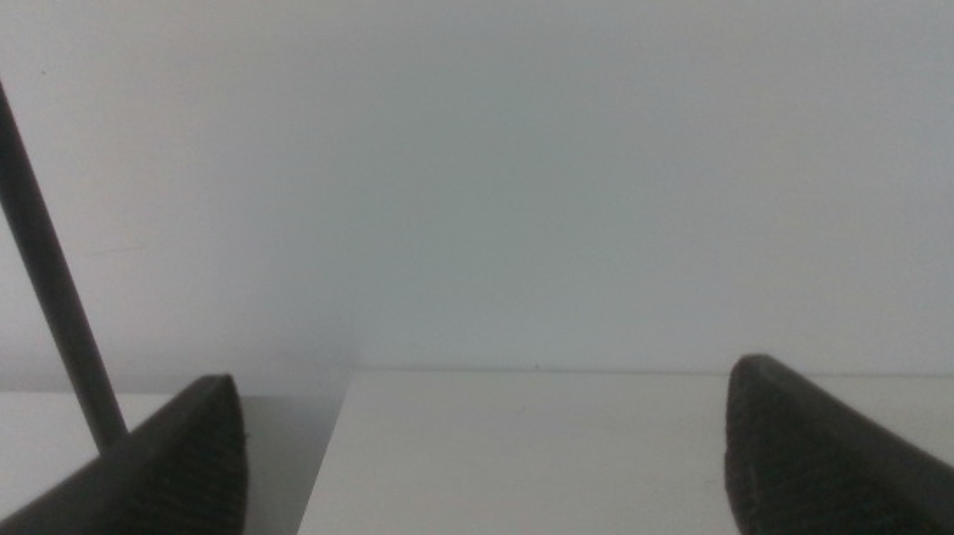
How much do the fingers need to go left or right to get in line with the thin dark rod located at (14, 187) (m)? Count right as positive.
-0.21
How far ahead of the fingertips is the thin dark rod located at (14, 187), measured along the gripper's pointing direction (m)?
0.25
